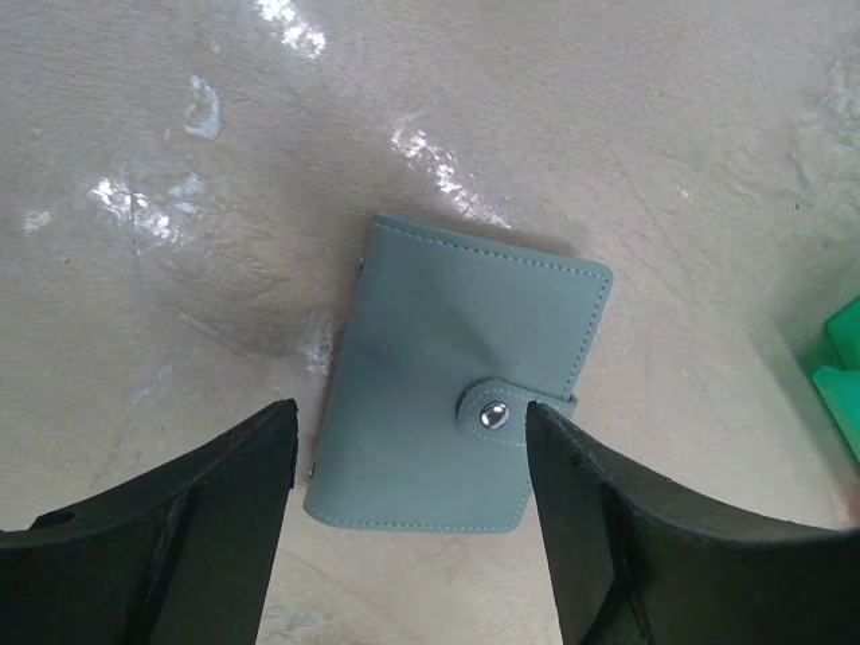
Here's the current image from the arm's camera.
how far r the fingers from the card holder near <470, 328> Measured at the fingertips, my distance to the card holder near <470, 328> is 3.1cm.
